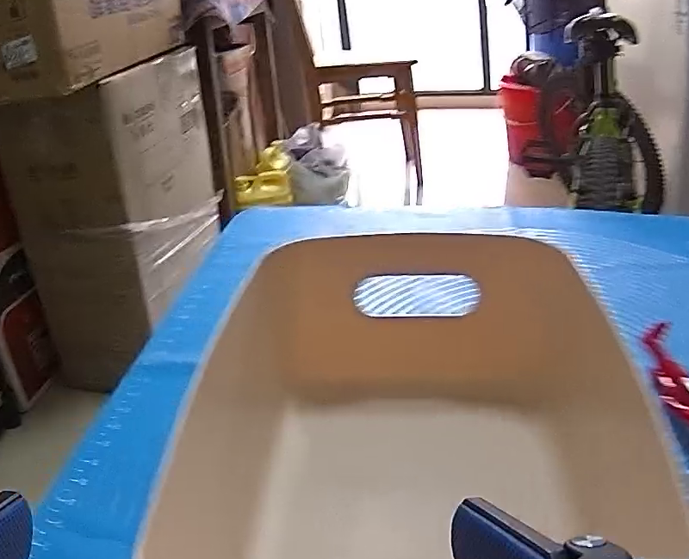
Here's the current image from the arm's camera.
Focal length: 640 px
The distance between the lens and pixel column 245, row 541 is 0.318 m.
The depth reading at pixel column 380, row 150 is 2.495 m.
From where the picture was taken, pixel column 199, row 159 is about 1.287 m away.
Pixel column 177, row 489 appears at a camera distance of 0.234 m.
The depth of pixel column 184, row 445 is 0.249 m.
